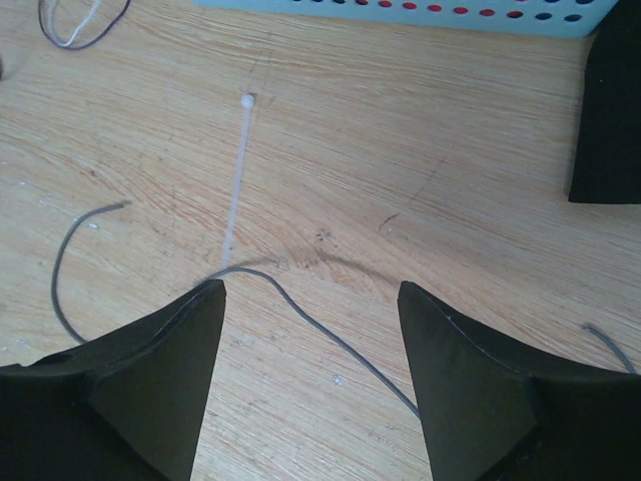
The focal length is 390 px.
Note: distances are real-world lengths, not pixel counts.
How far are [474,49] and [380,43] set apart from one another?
0.060 metres

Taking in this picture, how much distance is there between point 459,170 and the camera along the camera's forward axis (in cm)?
24.2

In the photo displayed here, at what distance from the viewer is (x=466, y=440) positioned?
0.271 ft

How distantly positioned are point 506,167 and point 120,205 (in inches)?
10.60

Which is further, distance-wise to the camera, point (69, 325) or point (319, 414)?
point (69, 325)

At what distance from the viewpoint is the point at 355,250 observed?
0.826 feet

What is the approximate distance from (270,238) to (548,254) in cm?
17.0

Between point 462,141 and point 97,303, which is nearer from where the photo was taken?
point 462,141

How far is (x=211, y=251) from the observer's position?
274 mm

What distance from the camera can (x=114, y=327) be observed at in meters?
0.285

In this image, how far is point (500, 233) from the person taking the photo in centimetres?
23.3

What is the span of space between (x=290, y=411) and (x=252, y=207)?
13.6cm

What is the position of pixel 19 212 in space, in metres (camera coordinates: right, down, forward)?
(-0.245, -0.024, 0.314)

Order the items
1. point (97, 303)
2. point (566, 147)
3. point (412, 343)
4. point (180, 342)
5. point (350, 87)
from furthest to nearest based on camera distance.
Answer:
point (97, 303)
point (350, 87)
point (566, 147)
point (412, 343)
point (180, 342)

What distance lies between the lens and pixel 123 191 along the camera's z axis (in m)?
0.294

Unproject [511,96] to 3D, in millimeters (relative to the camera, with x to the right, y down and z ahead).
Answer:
(115, -89, 239)

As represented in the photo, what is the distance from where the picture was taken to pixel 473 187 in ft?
0.784

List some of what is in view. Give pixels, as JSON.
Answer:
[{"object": "loose wire", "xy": [331, 336]}]
